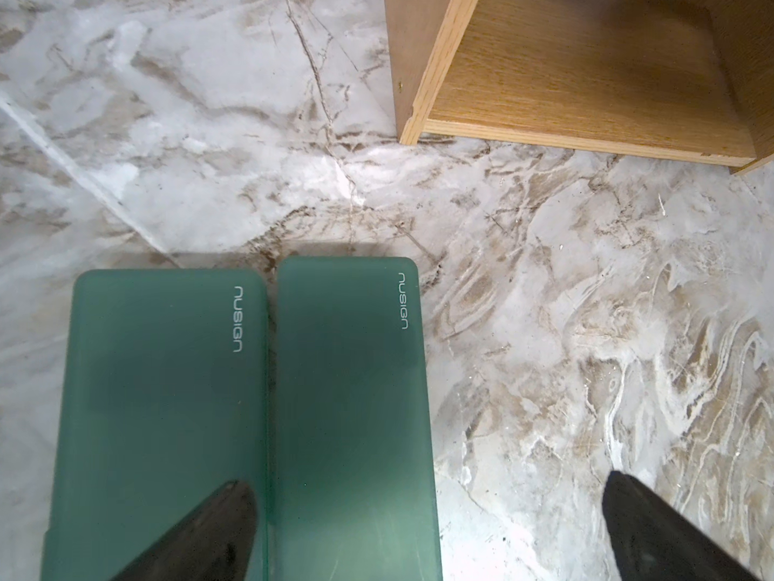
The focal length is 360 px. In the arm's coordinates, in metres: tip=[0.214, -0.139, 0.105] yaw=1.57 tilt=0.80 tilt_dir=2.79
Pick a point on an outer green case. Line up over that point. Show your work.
Outer green case: at (164, 394)
Going straight down, the gripper lands at: (377, 456)
Error right in the image ≈ -0.084 m
Error up in the image ≈ 0.025 m
Image right, in the arm's axes = (cos(yaw), sin(yaw)) = (cos(1.57), sin(1.57)) = (0.001, 1.000)
Image up, in the arm's axes = (-sin(yaw), cos(yaw)) = (-1.000, 0.001)
Move = error right × image right + error up × image up = -0.084 × (0.001, 1.000) + 0.025 × (-1.000, 0.001) = (-0.025, -0.084) m
New position = tip + move = (0.214, -0.139) + (-0.025, -0.084) = (0.189, -0.223) m
Distance to move = √((-0.025)² + (-0.084)²) = 0.088 m
Lined up before the move (within 0.02 m)? 0.088 ≥ 0.02, so no
